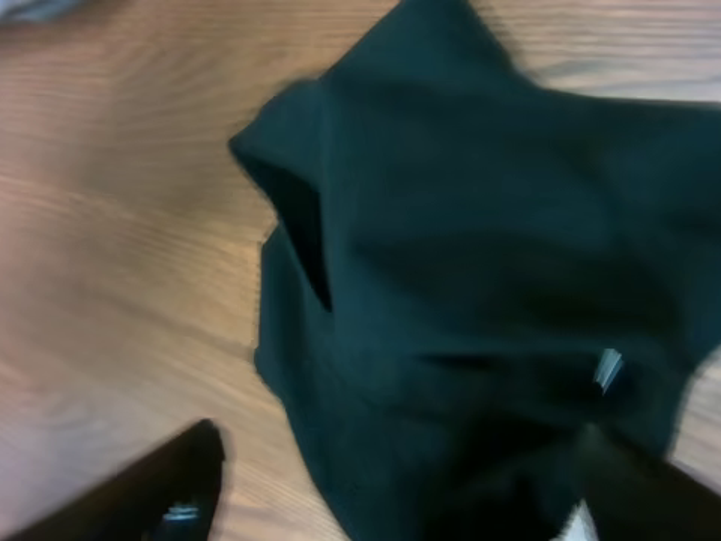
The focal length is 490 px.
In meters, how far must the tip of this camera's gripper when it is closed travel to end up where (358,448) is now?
0.155

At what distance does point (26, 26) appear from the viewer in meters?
0.469

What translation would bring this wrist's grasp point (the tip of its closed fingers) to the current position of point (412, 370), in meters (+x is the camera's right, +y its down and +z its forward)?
(0.017, 0.012, 0.130)

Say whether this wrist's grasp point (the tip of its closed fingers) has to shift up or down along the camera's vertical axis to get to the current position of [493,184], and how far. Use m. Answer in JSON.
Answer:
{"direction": "up", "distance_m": 0.074}

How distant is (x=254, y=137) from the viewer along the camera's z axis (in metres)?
0.303

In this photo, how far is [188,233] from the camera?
35.4cm

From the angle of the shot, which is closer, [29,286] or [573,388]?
[573,388]

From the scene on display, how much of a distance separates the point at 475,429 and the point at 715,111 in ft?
0.572

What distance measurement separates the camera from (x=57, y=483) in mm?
415

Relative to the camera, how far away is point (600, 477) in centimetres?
8.2

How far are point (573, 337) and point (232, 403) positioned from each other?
8.79 inches

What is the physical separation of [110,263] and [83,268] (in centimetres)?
3.3

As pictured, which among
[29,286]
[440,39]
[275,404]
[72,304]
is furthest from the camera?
[29,286]

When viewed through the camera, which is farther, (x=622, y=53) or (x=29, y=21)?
(x=29, y=21)

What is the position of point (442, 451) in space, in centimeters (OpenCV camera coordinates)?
(3.8, 8.3, 22.1)

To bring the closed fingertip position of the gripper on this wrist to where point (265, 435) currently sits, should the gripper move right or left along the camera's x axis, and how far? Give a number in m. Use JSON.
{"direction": "left", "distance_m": 0.067}

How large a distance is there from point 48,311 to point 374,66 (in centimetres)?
35.1

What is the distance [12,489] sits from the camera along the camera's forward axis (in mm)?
445

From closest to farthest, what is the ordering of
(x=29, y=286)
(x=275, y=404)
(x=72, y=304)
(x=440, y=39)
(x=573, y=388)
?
1. (x=573, y=388)
2. (x=440, y=39)
3. (x=275, y=404)
4. (x=72, y=304)
5. (x=29, y=286)

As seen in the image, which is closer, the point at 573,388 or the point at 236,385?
the point at 573,388

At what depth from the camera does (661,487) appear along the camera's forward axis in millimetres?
63

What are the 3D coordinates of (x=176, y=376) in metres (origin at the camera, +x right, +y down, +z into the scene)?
(-0.128, 0.074, 0.354)

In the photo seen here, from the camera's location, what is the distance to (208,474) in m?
0.090

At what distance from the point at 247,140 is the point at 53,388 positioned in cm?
27.9

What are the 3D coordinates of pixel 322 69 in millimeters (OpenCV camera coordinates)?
(-23, -125, 304)

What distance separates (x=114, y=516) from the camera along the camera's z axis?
0.063 metres
